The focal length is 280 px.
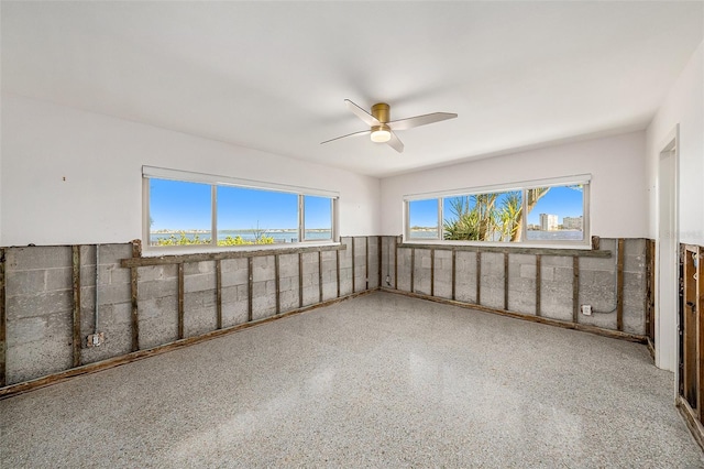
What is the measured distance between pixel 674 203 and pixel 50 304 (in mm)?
5672

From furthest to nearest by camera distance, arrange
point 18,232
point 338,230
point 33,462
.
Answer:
point 338,230, point 18,232, point 33,462

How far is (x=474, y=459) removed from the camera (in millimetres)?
1644

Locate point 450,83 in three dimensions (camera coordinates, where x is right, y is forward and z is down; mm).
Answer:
(794, 2240, -1221)

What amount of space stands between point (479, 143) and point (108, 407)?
4.74 meters

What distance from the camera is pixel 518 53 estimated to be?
6.13 feet

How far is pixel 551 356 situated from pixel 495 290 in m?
1.63

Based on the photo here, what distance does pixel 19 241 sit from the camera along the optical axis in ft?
8.09

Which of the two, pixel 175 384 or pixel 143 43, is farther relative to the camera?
pixel 175 384

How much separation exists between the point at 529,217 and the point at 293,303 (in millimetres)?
3990

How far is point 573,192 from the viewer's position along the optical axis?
3941 millimetres

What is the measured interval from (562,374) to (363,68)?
3.18m

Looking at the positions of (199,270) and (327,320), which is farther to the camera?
(327,320)

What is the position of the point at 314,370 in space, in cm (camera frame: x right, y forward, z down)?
(-37, 271, 133)

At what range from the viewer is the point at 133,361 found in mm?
2938

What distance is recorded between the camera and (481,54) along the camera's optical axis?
6.16ft

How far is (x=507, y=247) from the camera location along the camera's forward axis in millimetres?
4438

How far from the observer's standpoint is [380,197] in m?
6.24

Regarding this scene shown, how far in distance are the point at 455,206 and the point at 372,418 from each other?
408 cm

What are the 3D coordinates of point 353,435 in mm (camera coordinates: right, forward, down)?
(11, 1843, 1333)

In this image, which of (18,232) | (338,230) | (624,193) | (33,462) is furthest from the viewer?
(338,230)

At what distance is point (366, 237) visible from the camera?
233 inches
